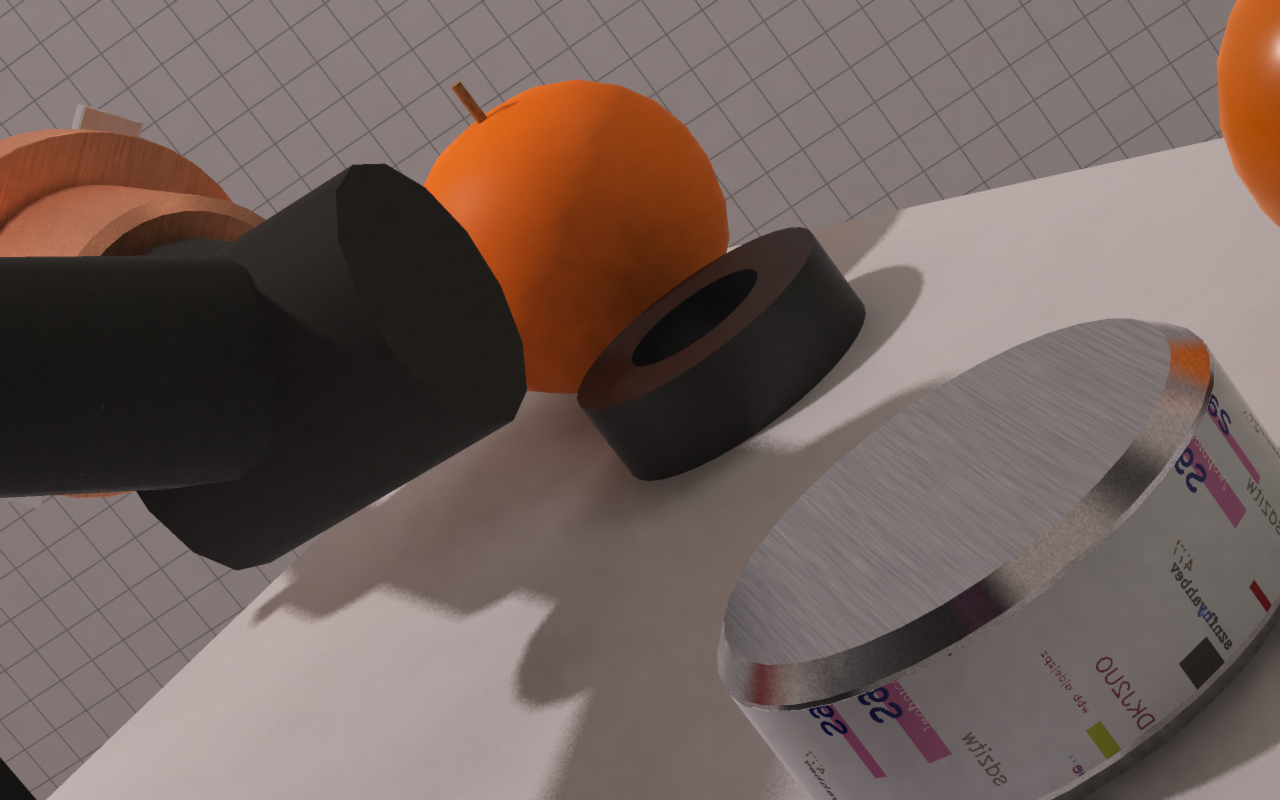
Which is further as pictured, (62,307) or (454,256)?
(454,256)

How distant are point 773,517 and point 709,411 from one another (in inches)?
1.97

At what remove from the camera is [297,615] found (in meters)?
0.769

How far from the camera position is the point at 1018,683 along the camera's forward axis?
0.448m

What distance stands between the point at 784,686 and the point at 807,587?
23mm

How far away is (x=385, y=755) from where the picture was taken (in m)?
0.652

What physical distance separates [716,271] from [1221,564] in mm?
271

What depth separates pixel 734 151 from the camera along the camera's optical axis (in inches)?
115.04

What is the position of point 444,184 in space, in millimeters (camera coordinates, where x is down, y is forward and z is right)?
(-47, 738, -43)

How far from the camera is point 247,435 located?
605 mm

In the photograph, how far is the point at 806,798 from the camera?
0.514 metres

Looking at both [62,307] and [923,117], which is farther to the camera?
[923,117]

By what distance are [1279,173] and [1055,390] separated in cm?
5.0

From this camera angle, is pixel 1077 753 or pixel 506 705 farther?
pixel 506 705

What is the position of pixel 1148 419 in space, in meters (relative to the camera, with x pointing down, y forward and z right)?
(0.003, 0.457, 0.069)

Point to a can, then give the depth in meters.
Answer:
[1016, 576], 0.446 meters

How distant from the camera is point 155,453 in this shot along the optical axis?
596mm

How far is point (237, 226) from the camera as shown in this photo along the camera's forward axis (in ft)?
2.288
